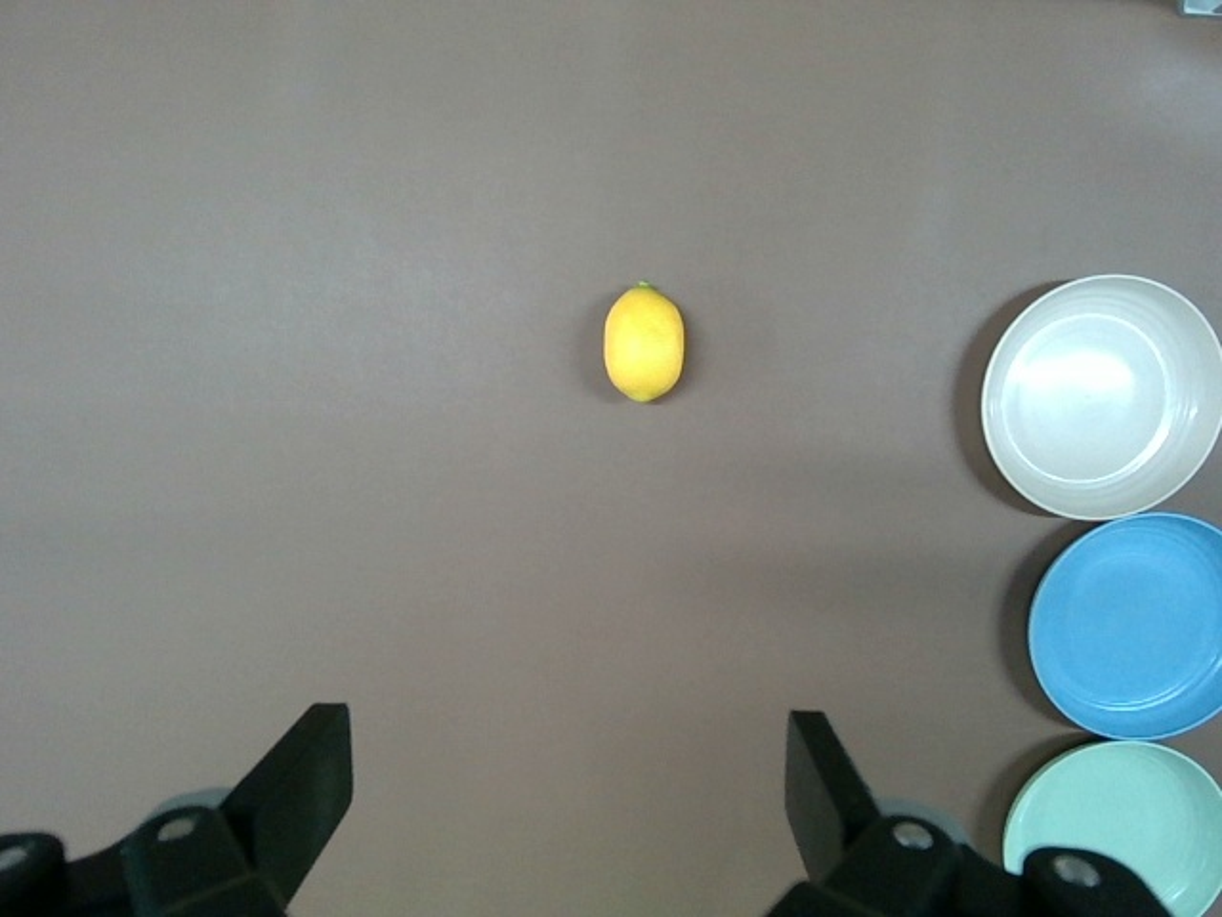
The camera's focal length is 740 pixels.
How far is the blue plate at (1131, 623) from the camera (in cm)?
64.2
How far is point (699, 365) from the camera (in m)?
0.611
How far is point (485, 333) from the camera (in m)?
0.607
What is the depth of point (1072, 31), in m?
0.578
